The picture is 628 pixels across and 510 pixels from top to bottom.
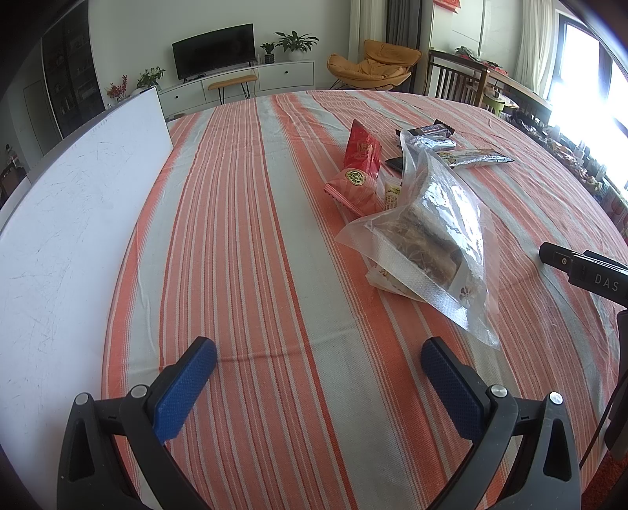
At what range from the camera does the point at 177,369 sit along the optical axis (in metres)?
0.077

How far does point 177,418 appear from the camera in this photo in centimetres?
6.4

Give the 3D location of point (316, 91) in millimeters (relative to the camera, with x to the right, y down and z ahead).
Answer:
(-1, -379, 414)

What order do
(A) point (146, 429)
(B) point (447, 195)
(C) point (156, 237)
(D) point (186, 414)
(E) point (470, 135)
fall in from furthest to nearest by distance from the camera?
(E) point (470, 135) → (C) point (156, 237) → (B) point (447, 195) → (D) point (186, 414) → (A) point (146, 429)

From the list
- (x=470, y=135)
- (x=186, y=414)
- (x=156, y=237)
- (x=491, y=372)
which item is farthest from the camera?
(x=470, y=135)

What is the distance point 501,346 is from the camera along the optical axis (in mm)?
107

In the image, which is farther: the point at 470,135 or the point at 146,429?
the point at 470,135

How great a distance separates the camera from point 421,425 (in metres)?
0.087

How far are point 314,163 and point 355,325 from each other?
15.9 cm

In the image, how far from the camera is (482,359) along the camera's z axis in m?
0.104

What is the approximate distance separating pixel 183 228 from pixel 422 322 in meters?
0.176

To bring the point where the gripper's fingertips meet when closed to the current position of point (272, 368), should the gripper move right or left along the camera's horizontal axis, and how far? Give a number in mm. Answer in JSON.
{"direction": "left", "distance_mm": 21}

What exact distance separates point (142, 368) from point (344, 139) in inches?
11.17

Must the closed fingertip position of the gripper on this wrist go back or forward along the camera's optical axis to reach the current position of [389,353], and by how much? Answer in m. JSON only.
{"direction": "back", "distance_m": 0.020}

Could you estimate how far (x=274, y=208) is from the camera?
0.570ft

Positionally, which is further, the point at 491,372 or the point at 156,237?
the point at 156,237

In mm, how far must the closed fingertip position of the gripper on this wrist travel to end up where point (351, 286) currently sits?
32

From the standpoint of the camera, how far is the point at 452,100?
1.477 m

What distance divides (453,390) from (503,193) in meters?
0.239

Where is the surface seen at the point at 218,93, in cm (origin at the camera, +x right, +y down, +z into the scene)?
(-102.8, -182.4, 185.9)

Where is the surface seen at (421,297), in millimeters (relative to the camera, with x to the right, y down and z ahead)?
(53, 14, 113)

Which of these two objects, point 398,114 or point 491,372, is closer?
point 491,372

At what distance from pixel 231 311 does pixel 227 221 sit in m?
0.075

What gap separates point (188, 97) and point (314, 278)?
2.775 m

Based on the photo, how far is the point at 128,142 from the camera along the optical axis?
15.3cm

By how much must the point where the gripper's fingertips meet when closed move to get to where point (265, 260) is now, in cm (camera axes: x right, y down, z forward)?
(-3.1, -4.0, 1.4)

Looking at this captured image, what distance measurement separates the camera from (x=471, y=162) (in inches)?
8.47
